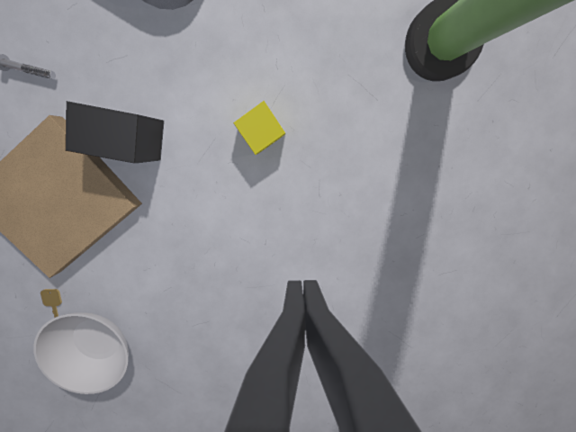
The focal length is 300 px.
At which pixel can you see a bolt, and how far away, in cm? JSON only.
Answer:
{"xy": [24, 67], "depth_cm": 35.9}

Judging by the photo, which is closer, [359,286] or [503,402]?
[359,286]

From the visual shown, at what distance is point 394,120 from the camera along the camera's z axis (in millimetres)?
393

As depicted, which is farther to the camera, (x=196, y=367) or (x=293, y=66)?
(x=196, y=367)

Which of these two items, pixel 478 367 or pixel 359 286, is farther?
pixel 478 367

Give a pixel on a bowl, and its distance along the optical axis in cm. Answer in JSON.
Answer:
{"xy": [82, 353], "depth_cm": 45.8}

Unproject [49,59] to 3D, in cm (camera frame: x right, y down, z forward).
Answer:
(-29.4, -19.3, 36.9)

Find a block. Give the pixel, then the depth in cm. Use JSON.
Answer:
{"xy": [259, 128], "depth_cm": 34.9}

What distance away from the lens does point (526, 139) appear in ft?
1.318

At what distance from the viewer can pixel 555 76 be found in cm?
38.4

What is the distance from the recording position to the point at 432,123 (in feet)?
1.295

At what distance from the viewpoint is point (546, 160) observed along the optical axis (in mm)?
408

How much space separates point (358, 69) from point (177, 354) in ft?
1.594

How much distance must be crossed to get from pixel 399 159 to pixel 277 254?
8.38 inches

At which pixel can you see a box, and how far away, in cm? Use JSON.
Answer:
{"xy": [112, 133], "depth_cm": 32.1}

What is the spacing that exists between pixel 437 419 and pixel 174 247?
516mm

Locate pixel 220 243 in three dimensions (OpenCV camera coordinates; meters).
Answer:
(-0.096, 0.039, 0.427)

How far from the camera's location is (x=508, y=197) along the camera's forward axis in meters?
0.419

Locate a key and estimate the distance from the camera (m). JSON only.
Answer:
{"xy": [51, 299], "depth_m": 0.438}

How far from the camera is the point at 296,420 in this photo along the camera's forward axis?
49.9cm

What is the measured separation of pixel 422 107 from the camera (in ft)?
1.279

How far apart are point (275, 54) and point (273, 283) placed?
310 millimetres
